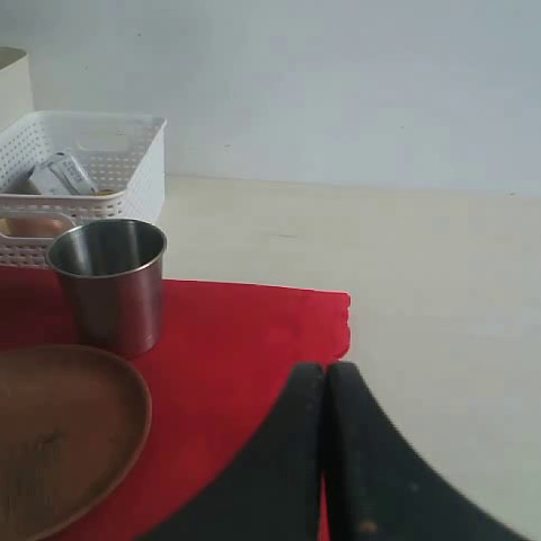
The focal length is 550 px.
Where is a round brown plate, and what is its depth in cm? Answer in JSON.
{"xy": [56, 416], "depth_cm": 34.3}
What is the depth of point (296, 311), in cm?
44.3
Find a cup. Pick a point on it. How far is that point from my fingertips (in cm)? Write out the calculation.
Where the fingertips would meet: at (329, 404), depth ≈ 12.0 cm
Cup: at (106, 262), depth ≈ 41.3 cm
Ahead = object depth - fingertip depth = 41.3 - 12.0 = 29.3 cm
Right of the fingertips ≈ -16.1 cm
Down from the fingertips ≈ -2.3 cm
Distance = sqrt(ahead^2 + right^2 + down^2) = sqrt(29.3^2 + (-16.1)^2 + (-2.3)^2) = 33.5 cm
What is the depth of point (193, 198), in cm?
64.0
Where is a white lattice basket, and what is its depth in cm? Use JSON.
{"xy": [118, 147], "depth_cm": 62.3}
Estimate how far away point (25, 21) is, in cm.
61.1
